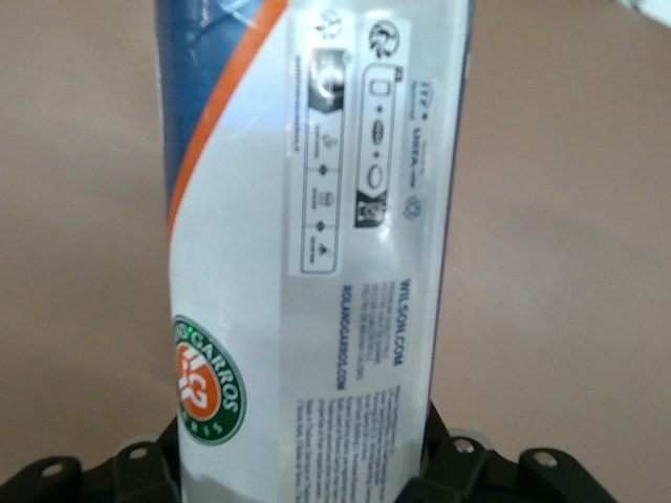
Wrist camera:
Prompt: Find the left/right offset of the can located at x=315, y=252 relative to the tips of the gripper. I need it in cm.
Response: right 0.6 centimeters

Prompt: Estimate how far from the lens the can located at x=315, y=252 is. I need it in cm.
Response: 7.7 centimeters

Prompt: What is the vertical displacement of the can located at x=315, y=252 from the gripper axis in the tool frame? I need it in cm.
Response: up 7.0 centimeters

